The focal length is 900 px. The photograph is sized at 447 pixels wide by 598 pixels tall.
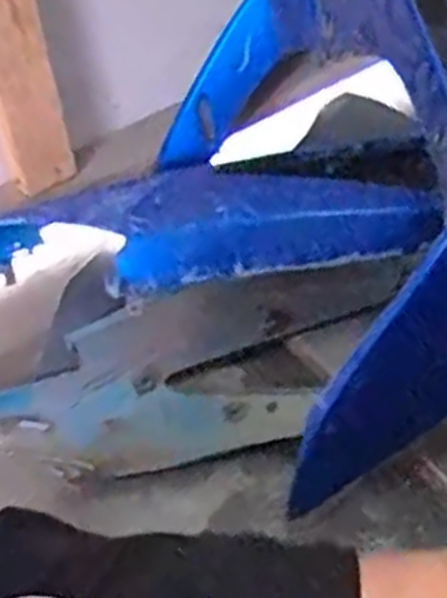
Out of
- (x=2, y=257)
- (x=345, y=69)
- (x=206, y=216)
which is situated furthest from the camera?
(x=345, y=69)

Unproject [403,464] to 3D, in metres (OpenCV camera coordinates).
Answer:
(0.160, 0.147, 0.796)

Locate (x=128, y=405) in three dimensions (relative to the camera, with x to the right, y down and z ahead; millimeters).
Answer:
(-91, 102, 856)

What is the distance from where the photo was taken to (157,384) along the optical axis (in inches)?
33.70

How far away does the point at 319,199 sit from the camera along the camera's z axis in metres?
0.773

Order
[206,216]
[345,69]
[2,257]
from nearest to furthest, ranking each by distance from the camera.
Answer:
1. [206,216]
2. [2,257]
3. [345,69]

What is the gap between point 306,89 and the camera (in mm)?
994

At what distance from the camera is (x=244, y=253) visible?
770mm

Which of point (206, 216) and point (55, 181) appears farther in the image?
point (55, 181)

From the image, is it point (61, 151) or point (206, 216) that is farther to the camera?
point (61, 151)

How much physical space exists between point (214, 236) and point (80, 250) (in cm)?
26.3

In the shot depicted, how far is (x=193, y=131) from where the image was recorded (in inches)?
35.47

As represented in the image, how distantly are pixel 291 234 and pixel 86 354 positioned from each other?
230 mm

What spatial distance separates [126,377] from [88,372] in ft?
0.119

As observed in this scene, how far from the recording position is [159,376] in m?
0.864

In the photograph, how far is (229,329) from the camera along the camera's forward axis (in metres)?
0.862

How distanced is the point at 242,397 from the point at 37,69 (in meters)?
0.363

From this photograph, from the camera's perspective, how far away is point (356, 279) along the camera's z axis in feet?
2.724

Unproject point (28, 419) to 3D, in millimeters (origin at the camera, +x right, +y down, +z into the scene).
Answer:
(-187, 115, 853)

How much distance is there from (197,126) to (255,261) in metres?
0.197

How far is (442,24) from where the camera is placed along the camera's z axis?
93.2 centimetres

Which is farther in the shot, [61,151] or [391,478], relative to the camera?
[61,151]

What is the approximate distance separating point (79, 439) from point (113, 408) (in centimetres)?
4.6
